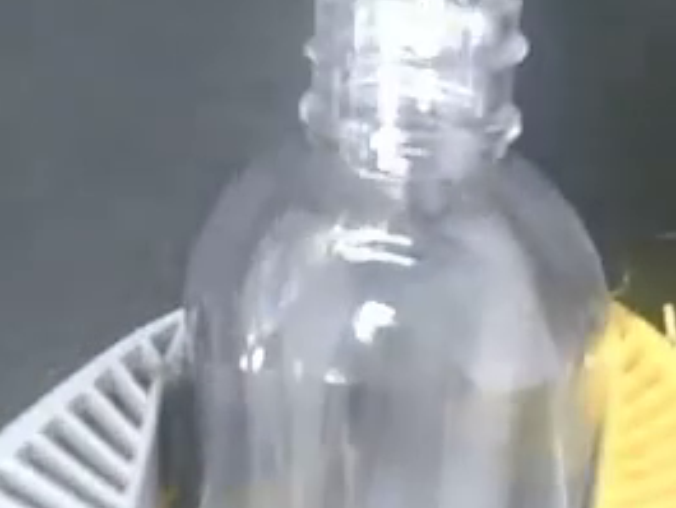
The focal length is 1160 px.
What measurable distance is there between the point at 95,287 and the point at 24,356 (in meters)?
0.013

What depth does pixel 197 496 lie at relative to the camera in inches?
4.33

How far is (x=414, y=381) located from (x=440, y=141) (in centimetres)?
2.2

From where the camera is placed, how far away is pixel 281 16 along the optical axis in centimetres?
12.7

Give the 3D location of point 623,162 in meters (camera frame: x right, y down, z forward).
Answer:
(0.033, -0.010, 0.131)

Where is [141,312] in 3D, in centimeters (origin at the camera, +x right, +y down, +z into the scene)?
(-2.4, 0.7, 14.1)

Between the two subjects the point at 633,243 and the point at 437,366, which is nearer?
the point at 437,366

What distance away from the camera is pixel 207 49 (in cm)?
12.9

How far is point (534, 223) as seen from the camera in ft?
0.348

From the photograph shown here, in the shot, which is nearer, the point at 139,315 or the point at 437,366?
the point at 437,366

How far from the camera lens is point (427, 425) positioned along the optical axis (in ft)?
0.329

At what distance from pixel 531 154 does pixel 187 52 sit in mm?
41

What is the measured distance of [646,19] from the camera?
0.125 meters

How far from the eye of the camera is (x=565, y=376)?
104 millimetres

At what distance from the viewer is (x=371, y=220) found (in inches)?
4.10

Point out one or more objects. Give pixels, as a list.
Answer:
- clear bottle (396, 254)
